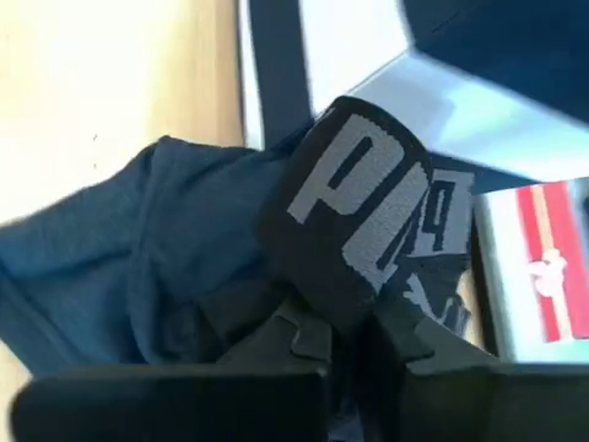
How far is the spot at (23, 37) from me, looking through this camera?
21 centimetres.
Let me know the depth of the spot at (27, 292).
18 centimetres.
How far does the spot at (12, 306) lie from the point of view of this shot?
18 centimetres.
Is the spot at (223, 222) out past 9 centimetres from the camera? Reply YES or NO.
YES.
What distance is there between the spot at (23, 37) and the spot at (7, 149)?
7 centimetres.
